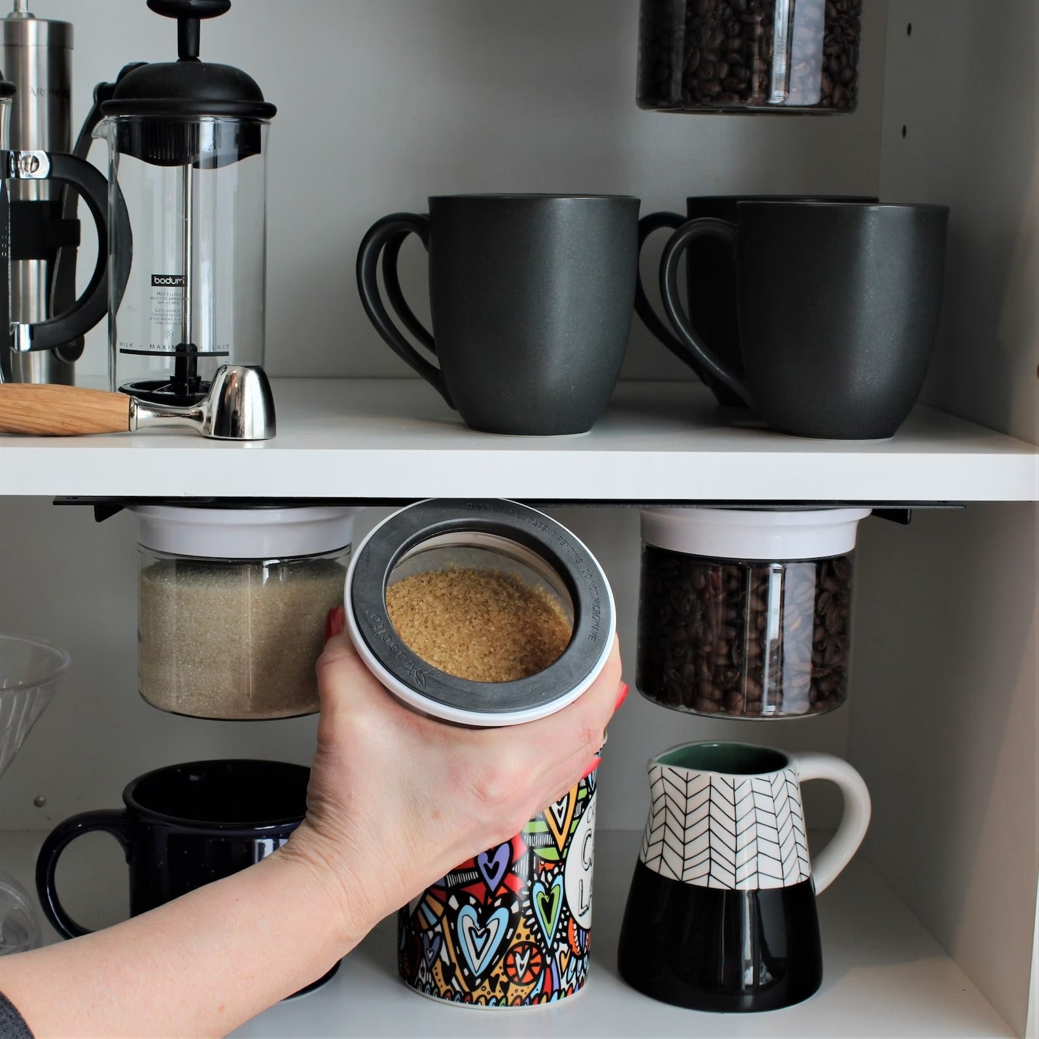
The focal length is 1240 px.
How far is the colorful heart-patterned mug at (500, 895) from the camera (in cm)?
74.0
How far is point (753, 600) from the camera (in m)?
0.72
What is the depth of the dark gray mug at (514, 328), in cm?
65.6
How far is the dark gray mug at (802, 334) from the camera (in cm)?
66.0
